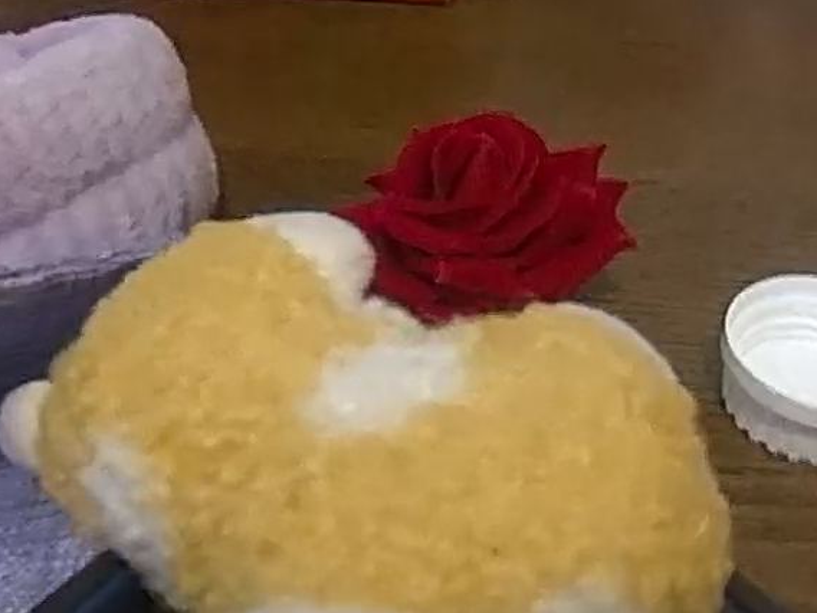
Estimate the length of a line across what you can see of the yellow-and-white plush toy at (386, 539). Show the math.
True size ≈ 6.7 cm
Endpoints: (130, 563), (726, 509)
Size in the image = √((726 - 130)² + (563 - 509)²) = 598 px
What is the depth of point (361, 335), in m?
0.124
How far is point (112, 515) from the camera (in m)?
0.121
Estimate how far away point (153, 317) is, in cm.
13.0
